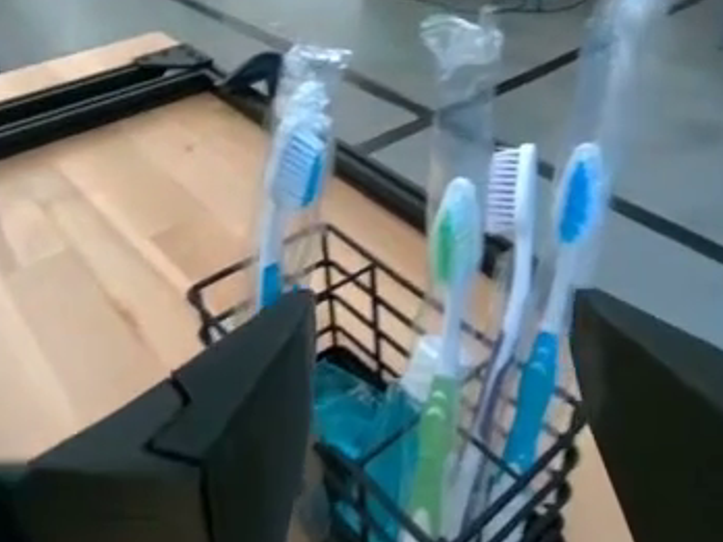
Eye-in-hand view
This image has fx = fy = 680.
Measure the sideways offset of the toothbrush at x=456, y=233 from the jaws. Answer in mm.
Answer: 8mm right.
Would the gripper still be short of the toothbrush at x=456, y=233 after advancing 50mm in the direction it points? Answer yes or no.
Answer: Yes.
